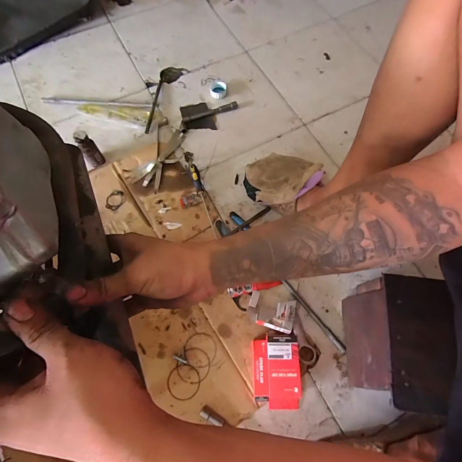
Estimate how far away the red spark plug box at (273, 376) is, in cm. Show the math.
Opposite edges: (275, 334), (278, 410)
Physical span across the line of sight ≈ 12.9 cm
Span in the image = √((278 − 275)² + (410 − 334)²) = 76 px
Focal length ≈ 290 px
Depth = focal length × physical span ÷ span in the image = 290 × 12.9 ÷ 76 = 49.2 cm
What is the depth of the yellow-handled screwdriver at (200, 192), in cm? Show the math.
Opposite edges: (193, 163), (215, 237)
Physical span across the line of sight ≈ 16.4 cm
Span in the image = √((215 − 193)² + (237 − 163)²) = 77 px
Depth = focal length × physical span ÷ span in the image = 290 × 16.4 ÷ 77 = 61.8 cm
